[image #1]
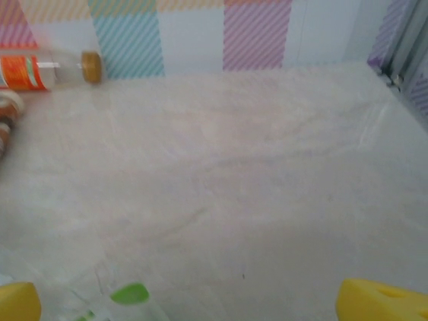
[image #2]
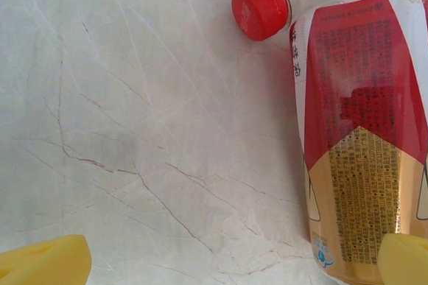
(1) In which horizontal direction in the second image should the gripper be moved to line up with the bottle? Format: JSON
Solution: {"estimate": "right"}
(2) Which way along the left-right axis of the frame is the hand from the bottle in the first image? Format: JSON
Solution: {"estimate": "right"}
